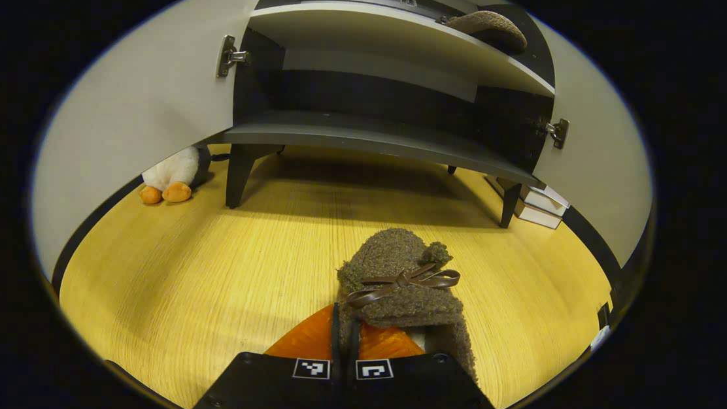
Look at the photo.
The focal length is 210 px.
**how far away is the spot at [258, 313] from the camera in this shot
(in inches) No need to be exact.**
I'd estimate 5 inches.

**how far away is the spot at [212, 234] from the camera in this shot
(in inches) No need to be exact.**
I'd estimate 8 inches.

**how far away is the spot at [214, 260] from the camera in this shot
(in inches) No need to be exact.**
I'd estimate 7 inches.

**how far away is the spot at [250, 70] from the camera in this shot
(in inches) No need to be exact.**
I'd estimate 8 inches.

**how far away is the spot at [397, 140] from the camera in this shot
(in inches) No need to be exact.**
I'd estimate 9 inches.

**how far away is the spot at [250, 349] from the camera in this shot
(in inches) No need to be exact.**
I'd estimate 4 inches.

